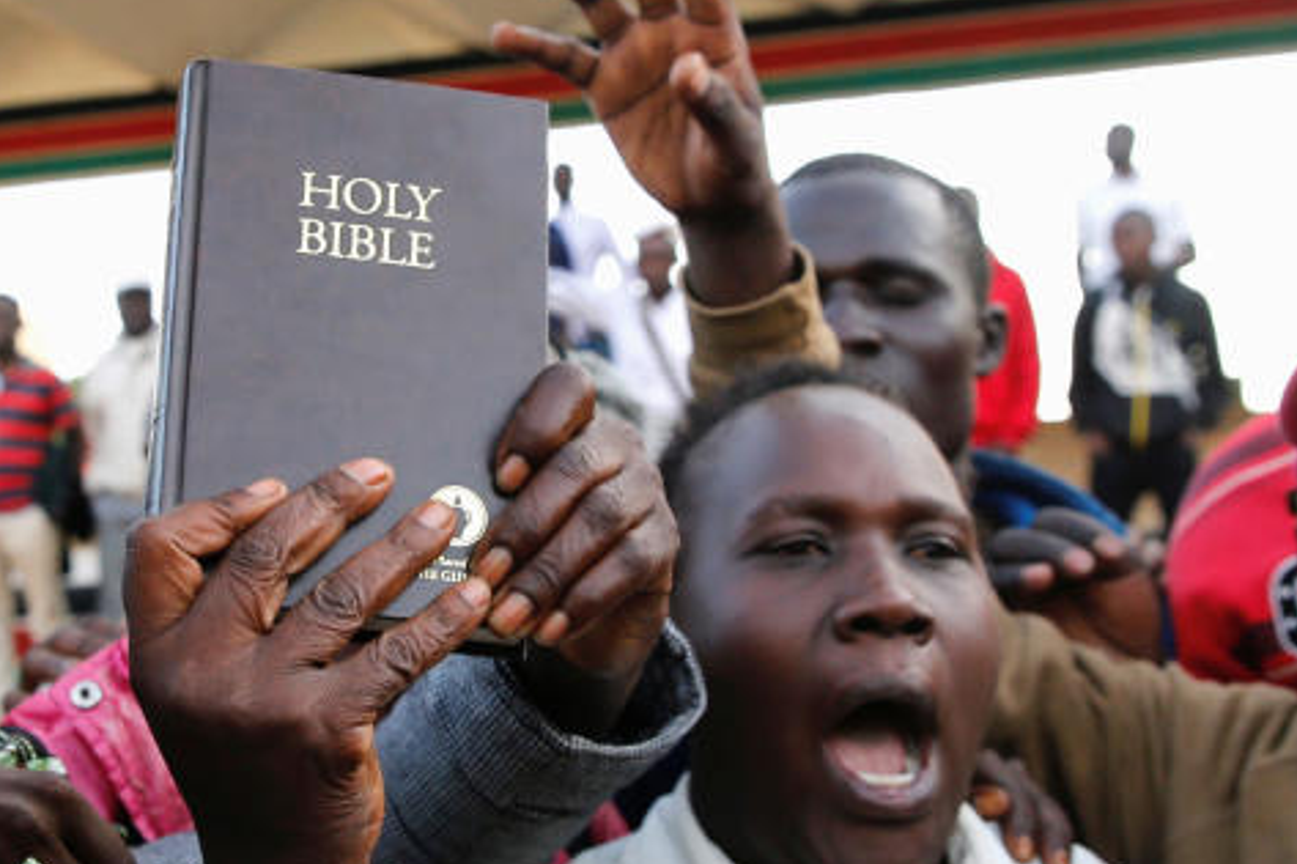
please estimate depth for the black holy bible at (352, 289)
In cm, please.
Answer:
About 98.5 cm from the camera.
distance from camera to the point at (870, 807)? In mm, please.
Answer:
Approximately 1170 mm.
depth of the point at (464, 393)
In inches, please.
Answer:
Depth: 39.2 in.
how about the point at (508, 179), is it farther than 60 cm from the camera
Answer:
yes
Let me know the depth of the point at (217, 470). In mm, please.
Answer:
Roughly 956 mm.
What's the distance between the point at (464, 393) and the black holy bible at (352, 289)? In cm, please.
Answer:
That's roughly 5.7 cm.
